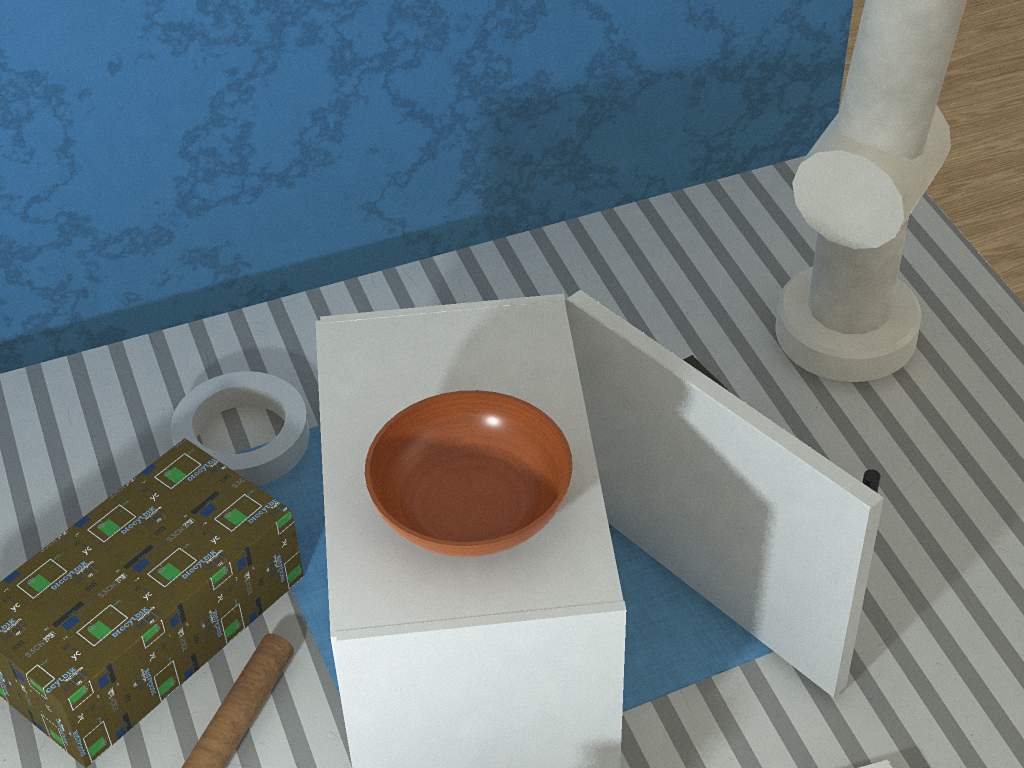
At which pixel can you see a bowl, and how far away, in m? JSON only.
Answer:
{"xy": [468, 472], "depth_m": 1.104}

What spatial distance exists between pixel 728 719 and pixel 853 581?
15.7cm

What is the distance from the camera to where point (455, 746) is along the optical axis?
1.113m

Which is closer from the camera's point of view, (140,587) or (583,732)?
(583,732)

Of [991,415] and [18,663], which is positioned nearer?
[18,663]

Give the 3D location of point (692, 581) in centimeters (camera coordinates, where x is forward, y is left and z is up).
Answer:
(129.5, -13.5, -14.8)

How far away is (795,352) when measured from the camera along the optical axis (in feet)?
4.784

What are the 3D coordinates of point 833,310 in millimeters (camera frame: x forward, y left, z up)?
(1433, -266, 61)

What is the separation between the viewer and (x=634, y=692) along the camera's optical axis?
1240mm

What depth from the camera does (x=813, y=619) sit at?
1.196 m

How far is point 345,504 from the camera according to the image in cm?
109.3

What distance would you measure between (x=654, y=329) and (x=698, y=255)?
106 millimetres

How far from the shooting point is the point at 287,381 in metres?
1.470

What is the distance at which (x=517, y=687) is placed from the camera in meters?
1.074

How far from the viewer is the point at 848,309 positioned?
1.425m

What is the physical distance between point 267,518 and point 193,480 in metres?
0.070

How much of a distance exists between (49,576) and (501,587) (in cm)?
36.9

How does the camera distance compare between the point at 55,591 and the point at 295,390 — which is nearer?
the point at 55,591
